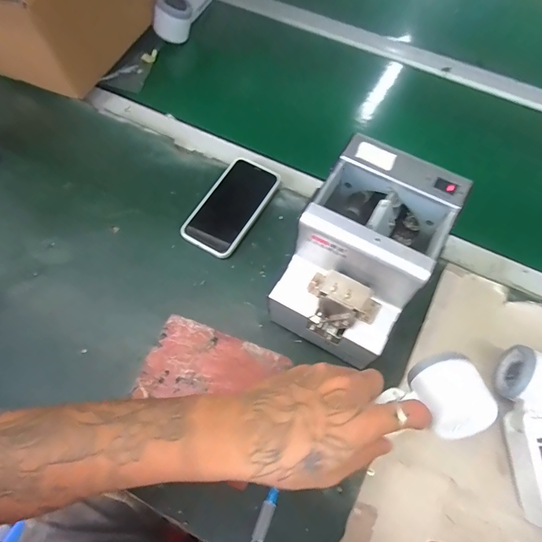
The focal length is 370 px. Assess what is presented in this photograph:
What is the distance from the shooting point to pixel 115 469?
0.797 ft

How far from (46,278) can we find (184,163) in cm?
23.9

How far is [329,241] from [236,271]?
171mm

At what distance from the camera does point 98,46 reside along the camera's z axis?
730 mm

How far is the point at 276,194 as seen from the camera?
0.519 m

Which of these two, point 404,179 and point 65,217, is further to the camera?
point 65,217

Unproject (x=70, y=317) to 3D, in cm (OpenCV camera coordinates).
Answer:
(-24.6, 5.8, 46.0)

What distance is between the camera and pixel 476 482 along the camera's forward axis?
0.365m

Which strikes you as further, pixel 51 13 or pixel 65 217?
pixel 51 13

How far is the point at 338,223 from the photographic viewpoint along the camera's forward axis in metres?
0.334

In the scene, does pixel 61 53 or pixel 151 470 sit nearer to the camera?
pixel 151 470

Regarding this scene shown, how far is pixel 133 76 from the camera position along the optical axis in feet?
2.144

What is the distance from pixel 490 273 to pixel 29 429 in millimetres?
503

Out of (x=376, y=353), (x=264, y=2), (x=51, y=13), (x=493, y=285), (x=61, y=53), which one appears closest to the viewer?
(x=376, y=353)

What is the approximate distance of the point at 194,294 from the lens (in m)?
0.468

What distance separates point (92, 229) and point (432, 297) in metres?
0.449

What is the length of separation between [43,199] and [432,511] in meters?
0.599

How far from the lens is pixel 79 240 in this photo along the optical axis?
19.54 inches

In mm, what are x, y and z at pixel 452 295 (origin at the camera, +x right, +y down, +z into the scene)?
(227, 31, 454)

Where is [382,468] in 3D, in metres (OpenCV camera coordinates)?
(0.115, 0.204, 0.370)

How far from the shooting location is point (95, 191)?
1.677ft

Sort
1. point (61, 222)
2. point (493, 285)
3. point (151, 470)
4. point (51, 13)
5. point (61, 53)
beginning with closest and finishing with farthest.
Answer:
point (151, 470) < point (493, 285) < point (61, 222) < point (51, 13) < point (61, 53)

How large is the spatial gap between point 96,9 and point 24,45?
26.8 centimetres
